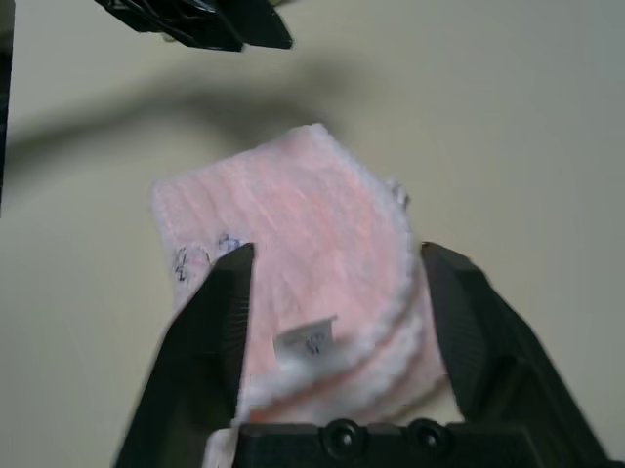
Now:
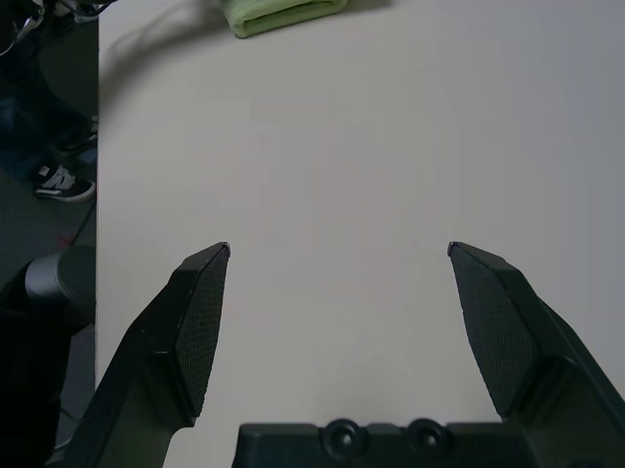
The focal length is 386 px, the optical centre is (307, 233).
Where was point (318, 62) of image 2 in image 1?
[258, 56]
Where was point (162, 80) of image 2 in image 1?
[82, 93]
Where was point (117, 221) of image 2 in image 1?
[25, 262]
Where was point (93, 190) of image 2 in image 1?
hidden
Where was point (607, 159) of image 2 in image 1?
[599, 124]
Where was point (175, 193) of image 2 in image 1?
[96, 220]
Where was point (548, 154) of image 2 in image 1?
[529, 126]
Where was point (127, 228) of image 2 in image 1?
[36, 269]
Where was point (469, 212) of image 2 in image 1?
[445, 203]
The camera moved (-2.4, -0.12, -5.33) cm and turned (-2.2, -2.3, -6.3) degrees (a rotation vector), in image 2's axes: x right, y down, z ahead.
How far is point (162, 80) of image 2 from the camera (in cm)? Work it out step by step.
Same point in image 1: (82, 93)
Lens distortion: small
Corrected for the turn = (82, 93) rotated by (2.2, 2.3, 6.3) degrees = (116, 56)
Disparity in x = 116 - 162 = -46 px
Pixels from centre = 116 - 307 = -191 px
Depth = (focal length × move right - pixels from centre × move ahead) / disparity = (386 × (-2.4) - (-191) × (-5.33)) / (-46) = (-926.4 - 1018.03) / (-46) = -1944.43 / (-46) = 42.3 cm
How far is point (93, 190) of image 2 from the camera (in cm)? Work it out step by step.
Same point in image 1: hidden, so can't triangulate
Depth ≈ 123.4 cm
